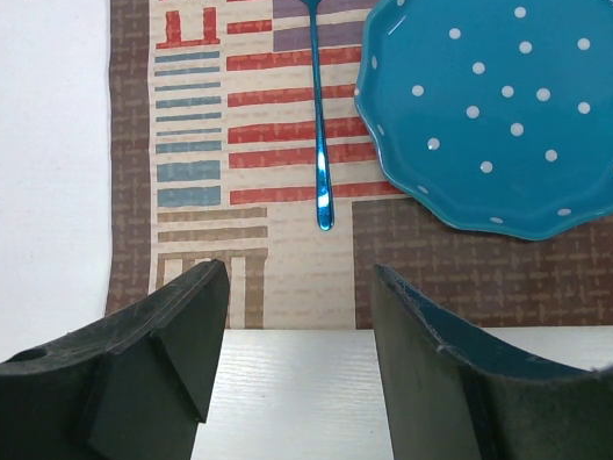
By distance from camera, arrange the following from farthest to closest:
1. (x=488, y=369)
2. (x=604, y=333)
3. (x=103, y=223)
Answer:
(x=103, y=223) > (x=604, y=333) > (x=488, y=369)

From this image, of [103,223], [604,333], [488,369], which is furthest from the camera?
[103,223]

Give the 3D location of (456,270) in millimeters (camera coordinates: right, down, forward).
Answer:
(99, 26, 298)

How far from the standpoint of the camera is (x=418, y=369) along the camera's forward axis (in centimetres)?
8.8

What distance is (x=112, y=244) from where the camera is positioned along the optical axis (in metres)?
0.32

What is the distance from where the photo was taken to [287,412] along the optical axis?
1.002ft

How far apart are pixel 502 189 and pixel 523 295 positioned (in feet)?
0.23

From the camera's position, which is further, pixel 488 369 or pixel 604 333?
pixel 604 333

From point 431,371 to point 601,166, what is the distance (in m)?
0.27

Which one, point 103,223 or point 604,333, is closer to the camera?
point 604,333

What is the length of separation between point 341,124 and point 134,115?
0.15 meters

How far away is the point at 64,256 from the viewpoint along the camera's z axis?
0.32 m

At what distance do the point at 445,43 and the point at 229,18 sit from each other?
150 mm

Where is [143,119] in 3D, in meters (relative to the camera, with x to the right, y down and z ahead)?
(-0.116, -0.079, 0.320)

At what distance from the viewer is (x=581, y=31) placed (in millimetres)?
286

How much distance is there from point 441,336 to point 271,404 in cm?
24.5

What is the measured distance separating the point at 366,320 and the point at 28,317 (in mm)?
239

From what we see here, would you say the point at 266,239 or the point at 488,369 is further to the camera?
the point at 266,239

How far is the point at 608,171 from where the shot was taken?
28.1 cm

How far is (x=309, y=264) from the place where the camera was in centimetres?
30.7

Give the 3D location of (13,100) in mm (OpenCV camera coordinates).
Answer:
(-216, -95, 329)

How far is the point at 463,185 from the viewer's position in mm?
290

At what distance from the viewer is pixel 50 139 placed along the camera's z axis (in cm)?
32.6
